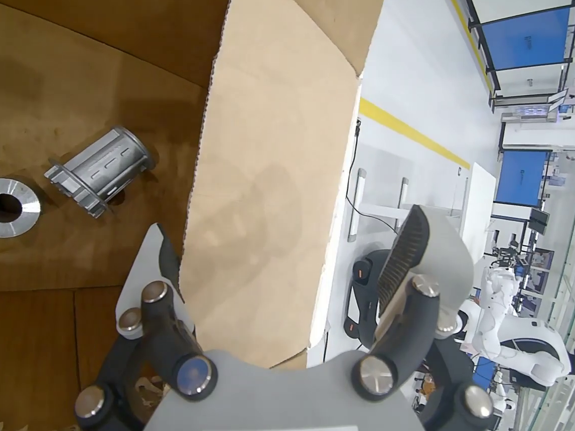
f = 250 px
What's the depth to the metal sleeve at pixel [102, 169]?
18.8 centimetres

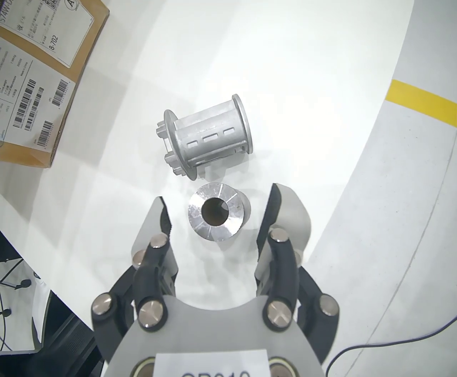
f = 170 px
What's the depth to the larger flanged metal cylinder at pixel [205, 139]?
12.6 centimetres

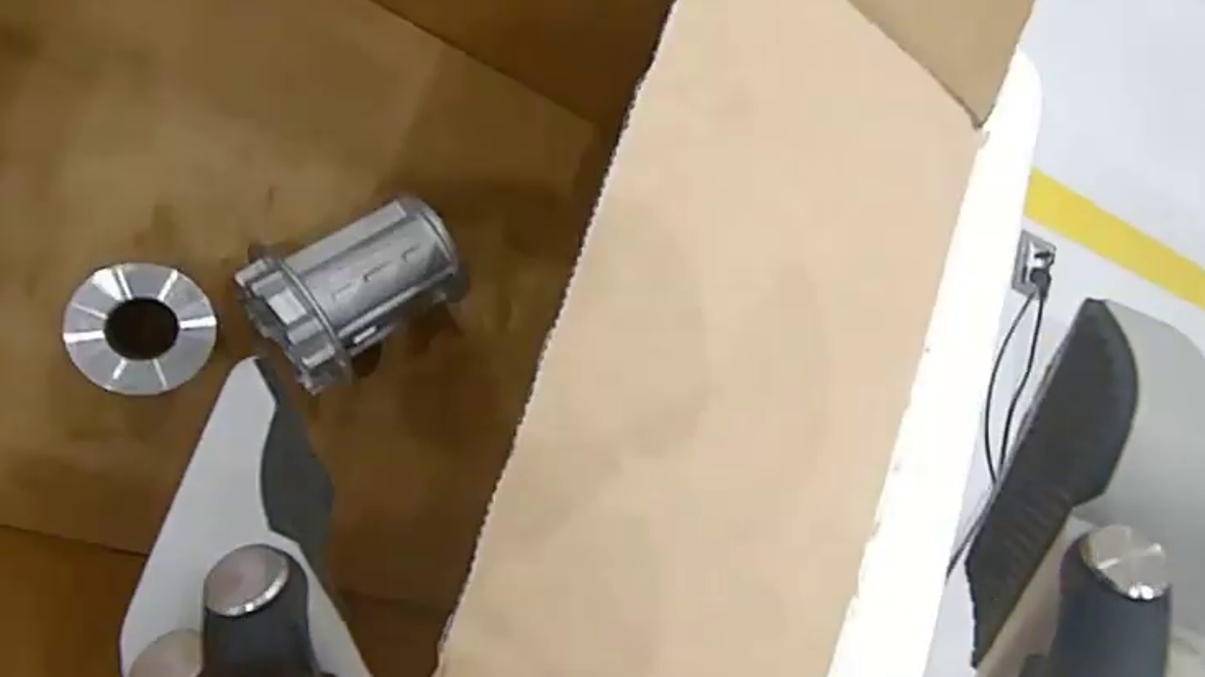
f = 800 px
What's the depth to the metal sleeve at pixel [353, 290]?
26.9 centimetres

